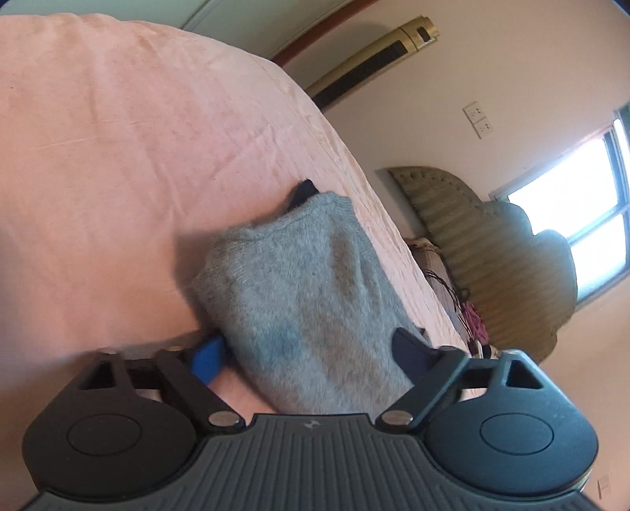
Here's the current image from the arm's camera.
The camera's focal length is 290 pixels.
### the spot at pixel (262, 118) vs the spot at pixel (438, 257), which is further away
the spot at pixel (438, 257)

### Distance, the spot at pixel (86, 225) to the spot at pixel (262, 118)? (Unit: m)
0.260 m

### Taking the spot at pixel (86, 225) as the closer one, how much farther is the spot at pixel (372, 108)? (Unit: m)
1.091 m

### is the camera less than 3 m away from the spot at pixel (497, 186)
yes

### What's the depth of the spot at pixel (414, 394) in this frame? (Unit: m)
0.070 m

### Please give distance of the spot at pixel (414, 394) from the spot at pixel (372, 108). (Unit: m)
1.366 m

